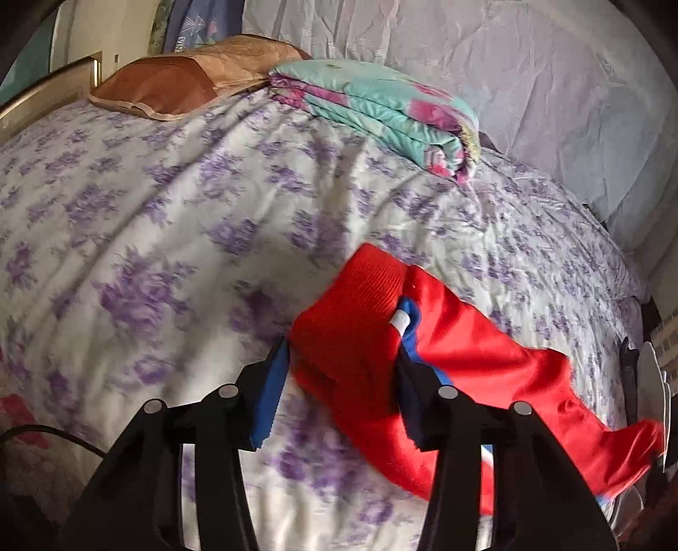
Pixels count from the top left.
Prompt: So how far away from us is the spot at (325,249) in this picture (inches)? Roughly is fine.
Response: 9 in

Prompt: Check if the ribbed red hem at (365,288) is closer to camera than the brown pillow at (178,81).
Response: yes

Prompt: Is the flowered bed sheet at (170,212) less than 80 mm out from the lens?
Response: no

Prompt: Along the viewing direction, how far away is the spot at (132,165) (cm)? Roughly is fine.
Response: 21 cm

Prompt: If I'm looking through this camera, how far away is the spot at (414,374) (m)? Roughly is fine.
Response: 0.09 m

